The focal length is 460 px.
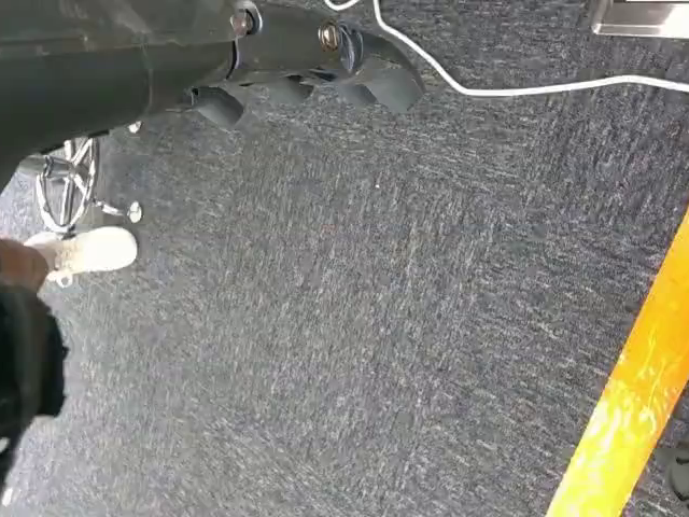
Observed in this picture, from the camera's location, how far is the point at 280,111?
0.769 meters

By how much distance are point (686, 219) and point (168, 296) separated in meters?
0.859

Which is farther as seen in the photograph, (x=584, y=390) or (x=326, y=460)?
(x=326, y=460)

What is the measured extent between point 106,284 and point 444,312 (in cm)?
85.6

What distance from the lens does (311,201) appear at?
2.403ft

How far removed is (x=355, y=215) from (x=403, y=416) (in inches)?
11.50

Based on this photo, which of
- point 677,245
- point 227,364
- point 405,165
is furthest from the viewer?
point 227,364

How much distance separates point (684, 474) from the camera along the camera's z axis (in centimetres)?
46.0

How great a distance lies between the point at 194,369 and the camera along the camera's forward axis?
897 mm

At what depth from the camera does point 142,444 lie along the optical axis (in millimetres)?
991

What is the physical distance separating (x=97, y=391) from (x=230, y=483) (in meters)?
0.487

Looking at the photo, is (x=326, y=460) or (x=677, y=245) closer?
(x=677, y=245)

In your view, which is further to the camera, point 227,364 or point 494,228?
point 227,364

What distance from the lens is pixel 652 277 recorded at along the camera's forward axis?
48.7cm

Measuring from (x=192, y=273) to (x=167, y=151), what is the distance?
26.9 cm

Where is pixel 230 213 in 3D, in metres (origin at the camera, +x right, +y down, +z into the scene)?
(-0.210, -0.082, 0.840)

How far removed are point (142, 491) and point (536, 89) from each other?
3.508 ft

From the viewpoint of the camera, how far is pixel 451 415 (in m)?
0.603

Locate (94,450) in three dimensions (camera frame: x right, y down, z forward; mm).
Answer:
(-623, 478, 1104)

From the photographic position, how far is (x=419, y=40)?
62.6cm

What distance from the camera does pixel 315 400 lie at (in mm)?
726

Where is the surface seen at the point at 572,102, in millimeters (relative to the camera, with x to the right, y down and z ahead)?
(254, -174, 527)

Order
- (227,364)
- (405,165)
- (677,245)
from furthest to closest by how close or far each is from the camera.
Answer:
1. (227,364)
2. (405,165)
3. (677,245)
